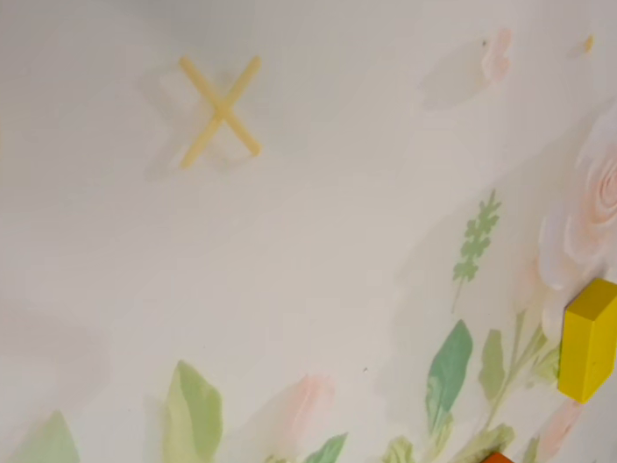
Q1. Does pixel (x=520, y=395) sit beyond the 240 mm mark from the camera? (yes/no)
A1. yes

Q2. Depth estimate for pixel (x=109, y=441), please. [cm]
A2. 15.1 cm

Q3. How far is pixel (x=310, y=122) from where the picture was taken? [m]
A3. 0.168 m

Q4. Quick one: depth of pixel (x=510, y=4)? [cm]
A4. 21.4 cm

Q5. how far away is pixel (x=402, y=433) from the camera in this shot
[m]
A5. 0.252 m

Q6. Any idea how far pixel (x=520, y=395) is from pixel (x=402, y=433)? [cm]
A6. 9.4 cm

